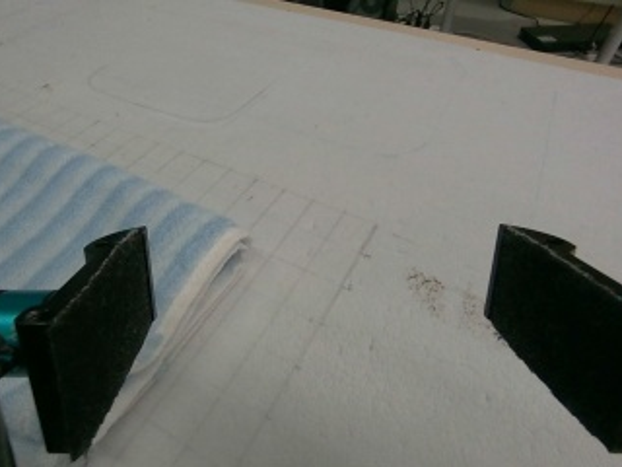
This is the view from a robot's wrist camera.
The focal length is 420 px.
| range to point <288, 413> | 16 cm. |
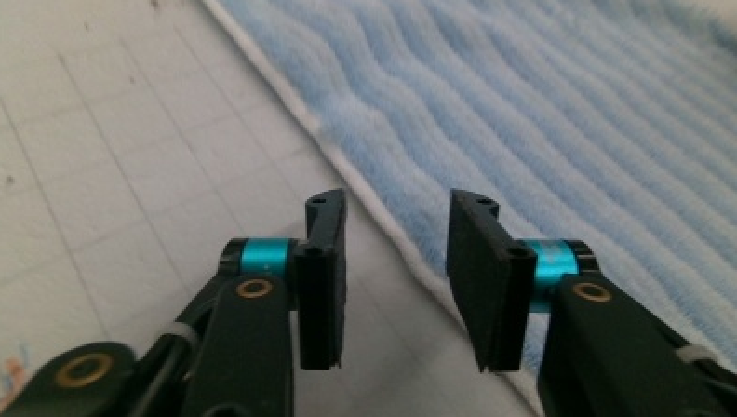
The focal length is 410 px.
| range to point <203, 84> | 14 cm. |
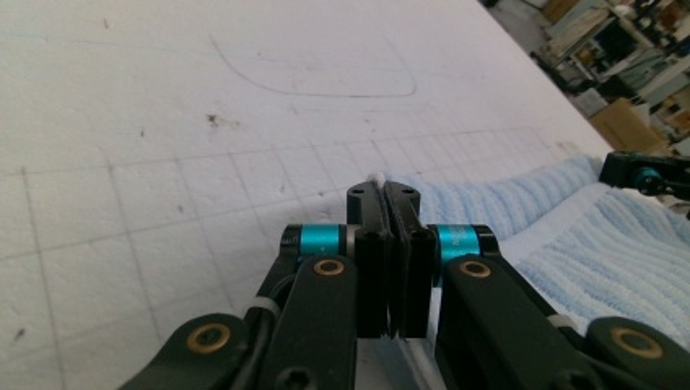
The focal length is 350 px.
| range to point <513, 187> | 23 cm. |
